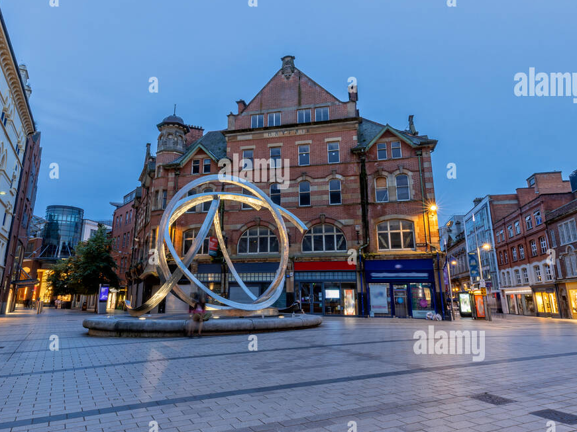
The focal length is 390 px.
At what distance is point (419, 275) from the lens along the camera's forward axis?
3156 cm

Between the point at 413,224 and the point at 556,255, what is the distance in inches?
779

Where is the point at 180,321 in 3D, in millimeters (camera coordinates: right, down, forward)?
(-4782, 4600, 16727)

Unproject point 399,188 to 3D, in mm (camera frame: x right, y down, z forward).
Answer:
(9298, -2366, 33731)

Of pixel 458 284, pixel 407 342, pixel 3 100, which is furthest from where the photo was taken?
pixel 458 284

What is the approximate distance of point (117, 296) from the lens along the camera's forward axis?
51.2 m

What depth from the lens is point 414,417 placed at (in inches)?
220

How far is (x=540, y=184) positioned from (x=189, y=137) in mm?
42236

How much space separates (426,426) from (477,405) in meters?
1.59

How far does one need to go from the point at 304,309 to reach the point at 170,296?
11.8 metres

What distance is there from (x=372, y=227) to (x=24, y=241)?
4354 centimetres

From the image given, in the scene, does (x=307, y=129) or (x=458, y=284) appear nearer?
(x=307, y=129)

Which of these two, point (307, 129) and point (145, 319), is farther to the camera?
point (307, 129)

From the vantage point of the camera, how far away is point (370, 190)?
33952mm

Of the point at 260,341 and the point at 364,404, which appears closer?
the point at 364,404

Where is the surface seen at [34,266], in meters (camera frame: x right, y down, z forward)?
(-51.69, 10.19, 74.24)

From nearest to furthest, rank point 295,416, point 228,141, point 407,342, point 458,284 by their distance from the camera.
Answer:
point 295,416 < point 407,342 < point 228,141 < point 458,284

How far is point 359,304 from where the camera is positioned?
105 feet

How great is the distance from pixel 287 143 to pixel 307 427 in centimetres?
3246

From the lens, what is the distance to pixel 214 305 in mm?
19950

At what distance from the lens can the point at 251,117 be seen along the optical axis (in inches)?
1461

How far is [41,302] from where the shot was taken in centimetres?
4852

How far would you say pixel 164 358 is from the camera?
34.3 feet
